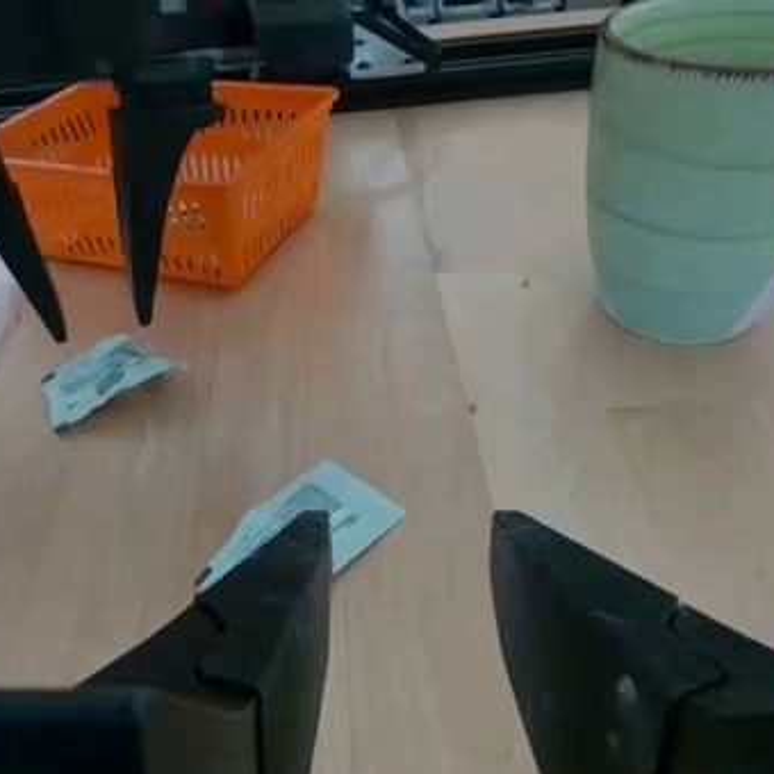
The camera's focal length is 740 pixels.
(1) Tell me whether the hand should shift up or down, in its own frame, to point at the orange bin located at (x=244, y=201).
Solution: up
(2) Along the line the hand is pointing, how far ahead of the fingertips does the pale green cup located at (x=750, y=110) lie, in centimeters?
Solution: around 12.7 cm
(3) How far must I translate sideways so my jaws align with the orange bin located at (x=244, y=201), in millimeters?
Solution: left by 49 mm
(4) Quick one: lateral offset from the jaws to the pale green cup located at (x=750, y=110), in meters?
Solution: right by 0.105 m
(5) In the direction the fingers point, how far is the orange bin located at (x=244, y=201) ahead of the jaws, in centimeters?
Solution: around 22.5 cm
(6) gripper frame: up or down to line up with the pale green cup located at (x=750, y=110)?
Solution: up
